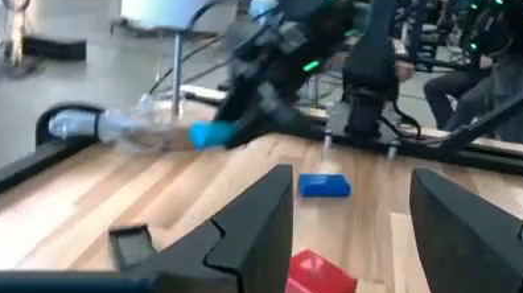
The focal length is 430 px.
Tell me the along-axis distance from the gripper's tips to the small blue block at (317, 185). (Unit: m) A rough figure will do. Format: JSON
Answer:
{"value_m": 0.38}
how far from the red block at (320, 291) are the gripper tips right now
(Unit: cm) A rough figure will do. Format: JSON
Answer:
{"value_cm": 25}
